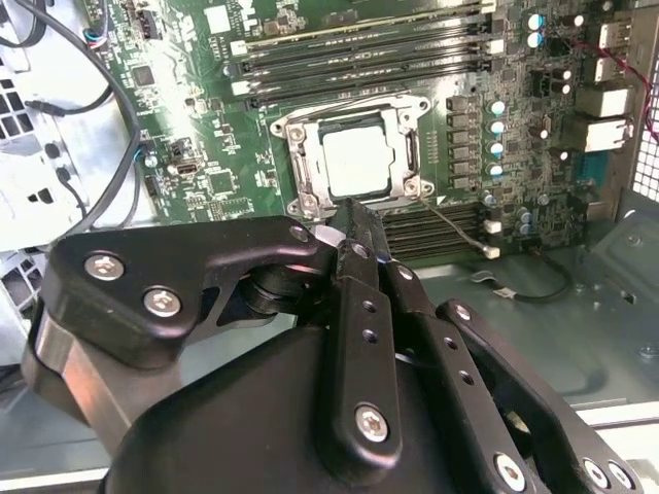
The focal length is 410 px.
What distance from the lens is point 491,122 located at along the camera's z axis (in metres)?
0.262

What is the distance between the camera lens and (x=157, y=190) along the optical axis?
0.922ft

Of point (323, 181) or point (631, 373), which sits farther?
point (323, 181)

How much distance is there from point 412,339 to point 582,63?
0.797 ft

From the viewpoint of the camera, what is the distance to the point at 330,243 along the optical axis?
13.2cm

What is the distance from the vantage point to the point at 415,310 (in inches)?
4.25

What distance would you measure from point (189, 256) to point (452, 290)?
239mm

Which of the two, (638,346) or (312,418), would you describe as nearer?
(312,418)

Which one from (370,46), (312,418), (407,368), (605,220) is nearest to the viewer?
(312,418)

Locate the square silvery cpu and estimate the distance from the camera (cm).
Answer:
(357, 163), 26.9 cm

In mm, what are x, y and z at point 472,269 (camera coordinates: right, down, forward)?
(108, 18, 306)

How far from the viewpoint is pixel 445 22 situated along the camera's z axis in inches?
9.36

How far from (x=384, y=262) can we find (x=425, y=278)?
0.615 ft

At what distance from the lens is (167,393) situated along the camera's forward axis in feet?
0.222

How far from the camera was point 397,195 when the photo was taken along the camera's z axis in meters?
0.281

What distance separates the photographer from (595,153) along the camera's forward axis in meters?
0.268

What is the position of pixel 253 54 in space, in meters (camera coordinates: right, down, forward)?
(-0.044, -0.113, 0.239)

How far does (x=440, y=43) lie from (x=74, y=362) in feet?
0.820
